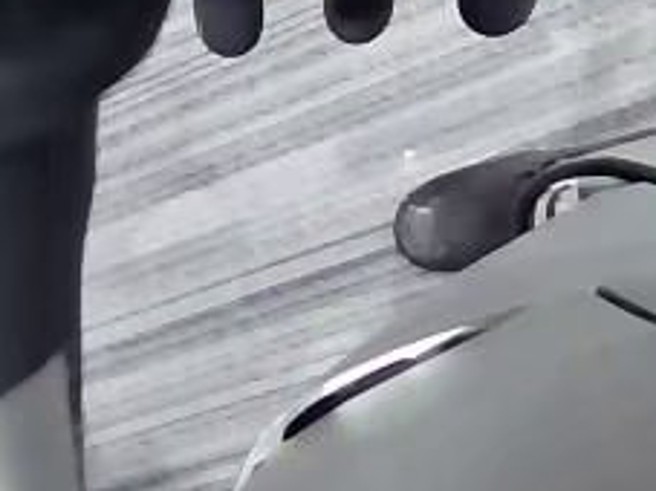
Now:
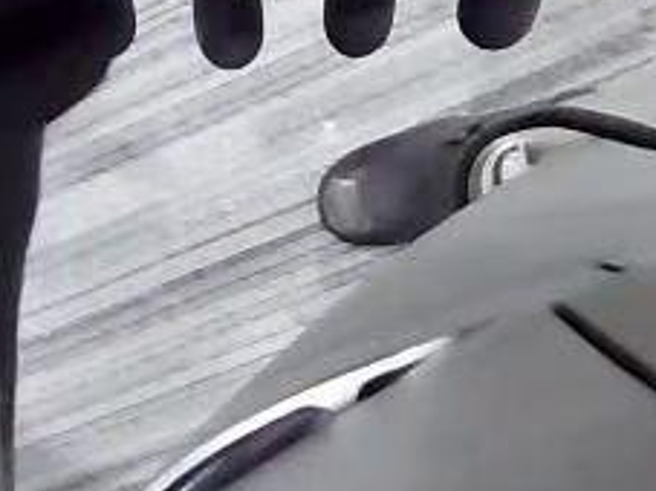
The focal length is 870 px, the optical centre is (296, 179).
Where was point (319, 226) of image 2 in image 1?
[394, 250]
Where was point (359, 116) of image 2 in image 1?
[437, 147]
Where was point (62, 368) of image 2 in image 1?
[144, 370]
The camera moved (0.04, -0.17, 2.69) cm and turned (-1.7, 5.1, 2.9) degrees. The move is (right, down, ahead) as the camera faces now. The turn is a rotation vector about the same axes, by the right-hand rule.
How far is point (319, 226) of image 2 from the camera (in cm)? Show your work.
Match in image 1: (394, 250)
Lens distortion: small
With the camera's turn undone = (394, 250) rotated by (1.7, -5.1, -2.9) degrees = (319, 221)
Disparity in y = 221 - 226 = -5 px, too small to triangulate
Estimated depth ≈ 56.0 cm
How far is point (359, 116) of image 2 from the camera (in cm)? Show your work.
Match in image 1: (437, 147)
Lens distortion: small
With the camera's turn undone = (437, 147) rotated by (1.7, -5.1, -2.9) degrees = (356, 116)
Disparity in x = 356 - 359 = -3 px, too small to triangulate
Estimated depth ≈ 55.0 cm
